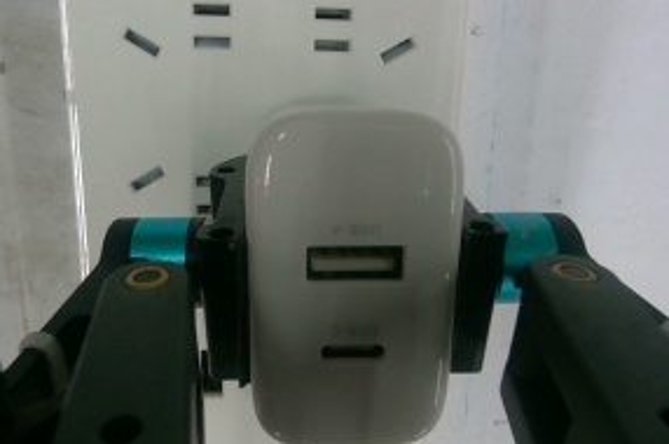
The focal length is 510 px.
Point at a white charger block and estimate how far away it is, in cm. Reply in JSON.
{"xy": [354, 183], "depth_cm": 7.8}
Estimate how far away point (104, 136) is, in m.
0.108
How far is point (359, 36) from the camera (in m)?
0.108
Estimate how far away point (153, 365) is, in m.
0.058
